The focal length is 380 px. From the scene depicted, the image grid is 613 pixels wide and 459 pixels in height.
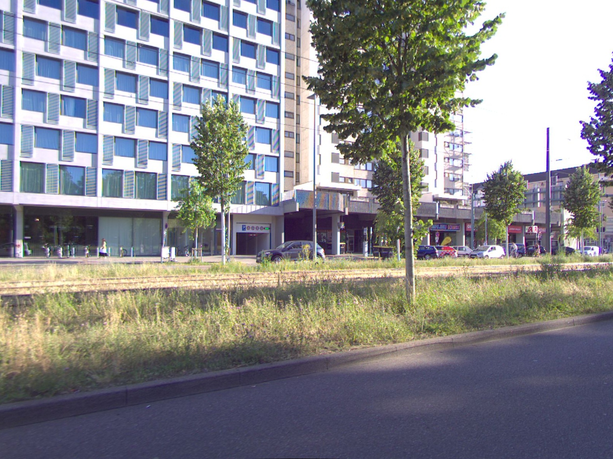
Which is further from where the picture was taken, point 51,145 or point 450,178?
point 450,178

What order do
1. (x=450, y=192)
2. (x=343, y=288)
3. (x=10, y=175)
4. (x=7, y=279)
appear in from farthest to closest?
(x=450, y=192) → (x=10, y=175) → (x=7, y=279) → (x=343, y=288)

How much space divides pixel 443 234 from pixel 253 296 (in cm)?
5867

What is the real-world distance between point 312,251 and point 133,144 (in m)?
23.5

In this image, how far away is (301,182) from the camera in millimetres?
51999

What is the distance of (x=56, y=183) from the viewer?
101 ft

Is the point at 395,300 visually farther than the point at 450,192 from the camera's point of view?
No

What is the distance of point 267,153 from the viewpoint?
3998 centimetres

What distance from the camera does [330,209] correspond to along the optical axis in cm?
4537

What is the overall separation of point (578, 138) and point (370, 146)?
893 cm

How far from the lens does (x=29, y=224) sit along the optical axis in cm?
7065

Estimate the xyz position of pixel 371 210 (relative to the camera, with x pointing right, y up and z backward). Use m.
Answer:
(7.72, 2.20, -45.22)

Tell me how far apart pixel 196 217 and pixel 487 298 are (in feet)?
81.4

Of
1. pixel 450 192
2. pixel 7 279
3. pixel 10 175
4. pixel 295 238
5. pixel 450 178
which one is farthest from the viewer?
pixel 450 178

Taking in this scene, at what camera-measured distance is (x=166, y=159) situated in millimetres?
34929

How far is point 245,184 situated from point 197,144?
2261 cm

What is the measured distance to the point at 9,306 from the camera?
6.78 metres

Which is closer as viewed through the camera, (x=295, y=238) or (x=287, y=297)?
(x=287, y=297)

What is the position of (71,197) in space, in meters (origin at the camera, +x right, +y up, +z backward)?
(-19.55, 2.54, -31.15)

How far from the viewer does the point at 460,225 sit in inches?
2176

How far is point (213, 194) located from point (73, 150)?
74.2ft

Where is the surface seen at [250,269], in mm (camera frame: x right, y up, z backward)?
(-2330, -1587, -15528)

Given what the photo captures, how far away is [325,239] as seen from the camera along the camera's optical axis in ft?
165
